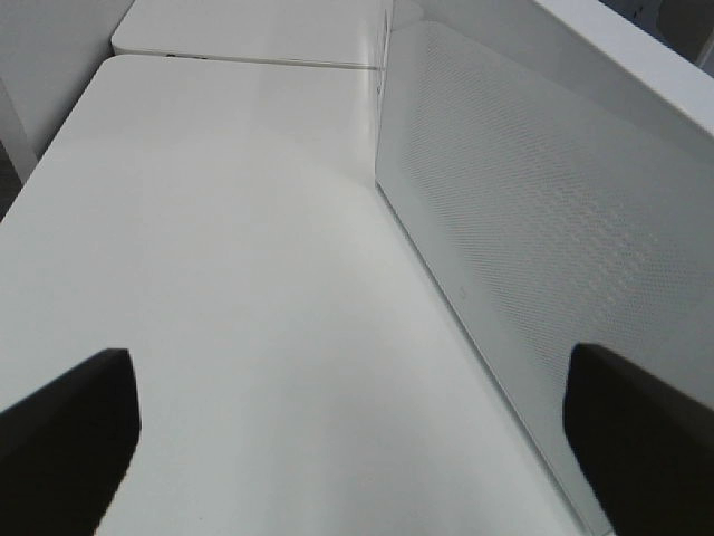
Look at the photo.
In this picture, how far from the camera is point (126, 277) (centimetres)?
About 45.9 cm.
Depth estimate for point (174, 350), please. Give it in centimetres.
About 41.4 cm.
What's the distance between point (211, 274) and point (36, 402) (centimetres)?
About 37.8 cm.
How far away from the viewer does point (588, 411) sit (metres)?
About 0.112 m.
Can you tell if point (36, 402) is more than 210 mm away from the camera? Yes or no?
No.
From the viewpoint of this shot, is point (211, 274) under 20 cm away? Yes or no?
No.
